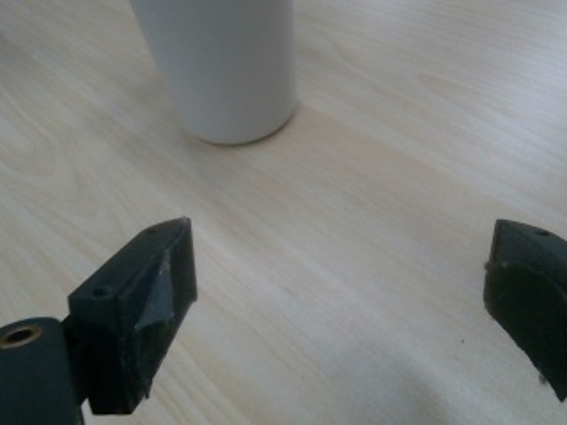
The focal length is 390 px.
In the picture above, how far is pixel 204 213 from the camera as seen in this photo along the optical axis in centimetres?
18.3

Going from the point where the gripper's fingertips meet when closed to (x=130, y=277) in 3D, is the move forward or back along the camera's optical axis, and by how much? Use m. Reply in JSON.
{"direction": "back", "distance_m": 0.041}

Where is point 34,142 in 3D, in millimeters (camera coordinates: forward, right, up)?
(225, -142, 40)

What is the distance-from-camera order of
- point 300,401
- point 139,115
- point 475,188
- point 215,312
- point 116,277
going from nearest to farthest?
point 116,277, point 300,401, point 215,312, point 475,188, point 139,115

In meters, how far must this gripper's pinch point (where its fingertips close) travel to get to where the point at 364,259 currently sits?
0.054

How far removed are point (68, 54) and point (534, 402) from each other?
336 mm

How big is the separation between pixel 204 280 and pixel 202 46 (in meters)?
0.099

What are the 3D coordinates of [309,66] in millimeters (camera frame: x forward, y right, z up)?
(249, 17, 95)

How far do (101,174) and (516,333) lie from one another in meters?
0.196

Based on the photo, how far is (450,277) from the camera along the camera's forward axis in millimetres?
152

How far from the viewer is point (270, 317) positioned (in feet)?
0.488

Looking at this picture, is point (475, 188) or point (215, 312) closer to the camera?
point (215, 312)

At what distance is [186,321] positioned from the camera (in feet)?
0.494

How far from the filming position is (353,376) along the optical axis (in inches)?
5.23

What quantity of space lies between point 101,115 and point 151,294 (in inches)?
7.58

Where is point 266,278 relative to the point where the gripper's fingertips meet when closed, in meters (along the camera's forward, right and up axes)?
(0.047, -0.022, -0.019)

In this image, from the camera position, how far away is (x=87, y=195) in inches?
7.72

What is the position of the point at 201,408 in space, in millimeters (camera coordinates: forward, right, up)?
(131, -28, -66)

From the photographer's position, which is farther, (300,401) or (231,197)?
(231,197)

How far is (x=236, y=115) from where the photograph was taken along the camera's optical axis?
0.638ft

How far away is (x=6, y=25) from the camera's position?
0.317 m

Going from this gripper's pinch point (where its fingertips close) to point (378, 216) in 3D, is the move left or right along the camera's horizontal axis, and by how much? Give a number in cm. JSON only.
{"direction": "right", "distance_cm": 2.8}

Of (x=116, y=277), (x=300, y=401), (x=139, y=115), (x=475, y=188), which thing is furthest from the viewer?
(x=139, y=115)

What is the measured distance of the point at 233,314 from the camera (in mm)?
151

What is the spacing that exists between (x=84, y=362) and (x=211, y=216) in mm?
117

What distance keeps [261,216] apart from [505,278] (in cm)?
11.1

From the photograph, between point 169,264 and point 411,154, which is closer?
point 169,264
